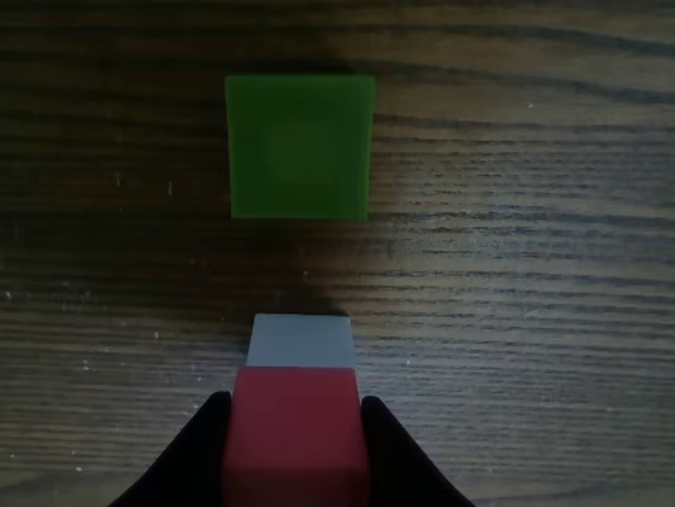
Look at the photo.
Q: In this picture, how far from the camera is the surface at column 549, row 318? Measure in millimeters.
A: 134 millimeters
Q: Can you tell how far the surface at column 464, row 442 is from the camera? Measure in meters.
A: 0.149 meters
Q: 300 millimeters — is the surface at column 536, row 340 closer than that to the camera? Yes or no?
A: yes
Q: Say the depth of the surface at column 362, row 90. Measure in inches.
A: 3.2 inches
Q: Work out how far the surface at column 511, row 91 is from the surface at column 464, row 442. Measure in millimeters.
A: 104 millimeters
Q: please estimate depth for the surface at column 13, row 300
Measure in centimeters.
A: 12.0 centimeters
